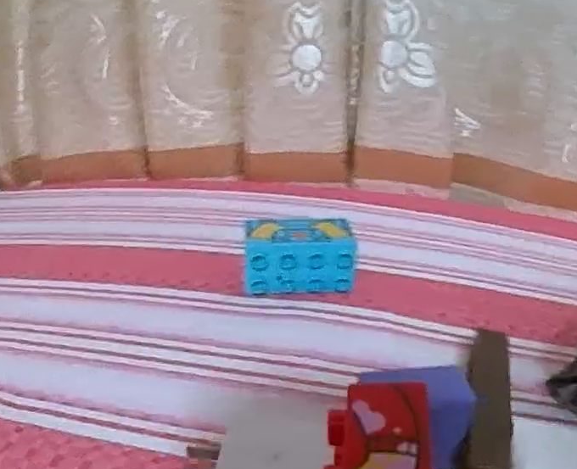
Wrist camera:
Q1. How far is pixel (120,435) located from the blue studded brick at (297,255), in cm? Reply in plain English.
A1. Pixel (120,435) and the blue studded brick at (297,255) sit about 14.0 centimetres from each other.

Q2. Depth of the blue studded brick at (297,255) from the viewer, in cm? Reply in plain English.
A2. From where the picture was taken, the blue studded brick at (297,255) is about 29.2 centimetres away.

Q3. From where the camera sits, does pixel (138,105) lie nearer than pixel (120,435)?
A3. Nope.

